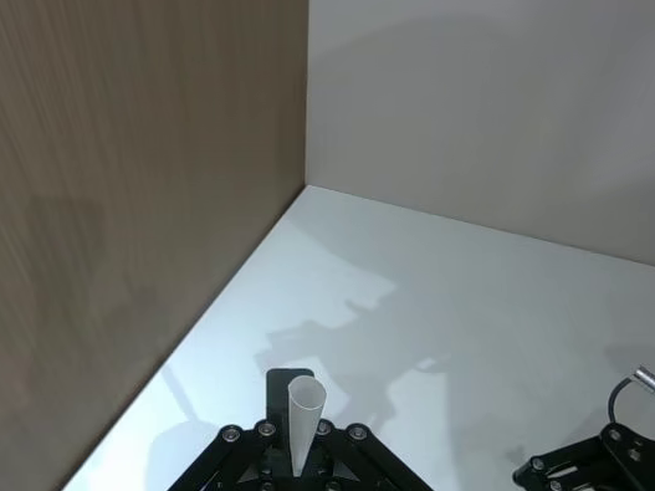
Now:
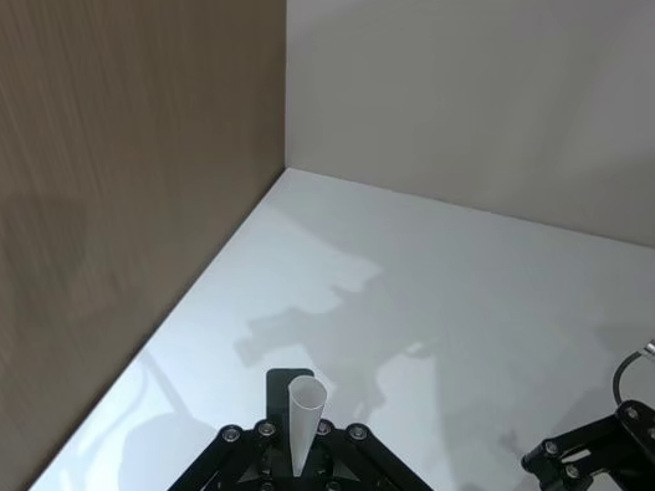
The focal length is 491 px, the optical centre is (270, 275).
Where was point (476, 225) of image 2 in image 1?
[490, 243]
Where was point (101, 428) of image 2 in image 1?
[128, 433]
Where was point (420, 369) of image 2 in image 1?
[431, 384]
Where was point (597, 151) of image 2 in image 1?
[609, 172]
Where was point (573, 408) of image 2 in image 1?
[580, 425]
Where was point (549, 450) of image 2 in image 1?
[536, 466]
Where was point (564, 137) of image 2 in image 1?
[577, 159]
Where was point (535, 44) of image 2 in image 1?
[546, 71]
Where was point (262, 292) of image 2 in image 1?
[280, 307]
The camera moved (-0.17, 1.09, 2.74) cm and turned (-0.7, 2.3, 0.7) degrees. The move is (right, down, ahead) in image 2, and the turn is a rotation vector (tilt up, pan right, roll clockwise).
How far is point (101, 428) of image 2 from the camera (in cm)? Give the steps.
Match in image 1: (128, 433)
Lens distortion: small
With the camera's turn undone = (128, 433) rotated by (0.7, -2.3, -0.7) degrees = (109, 430)
Disparity in x = 109 - 101 = 8 px, too small to triangulate
Depth ~ 42.7 cm
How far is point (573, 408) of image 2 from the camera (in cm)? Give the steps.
Match in image 1: (580, 425)
Lens distortion: small
With the camera's turn undone = (580, 425) rotated by (0.7, -2.3, -0.7) degrees = (554, 411)
Disparity in x = 554 - 573 = -19 px
Pixels from centre = 554 - 270 = 284 px
Depth = (focal length * move right - pixels from centre * move ahead) / disparity = (491 * (-0.17) - 284 * 2.74) / (-19) = (-83.47 - 778.16) / (-19) = -861.63 / (-19) = 45.3 cm
